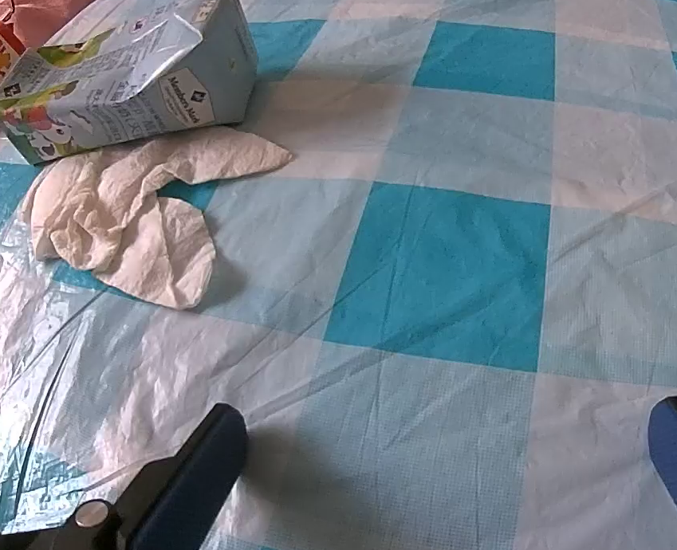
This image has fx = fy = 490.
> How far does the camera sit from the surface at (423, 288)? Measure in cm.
12.9 cm
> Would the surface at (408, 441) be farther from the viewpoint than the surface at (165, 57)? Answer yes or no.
no
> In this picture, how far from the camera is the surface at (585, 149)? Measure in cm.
14.6 cm
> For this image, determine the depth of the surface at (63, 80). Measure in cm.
17.8 cm
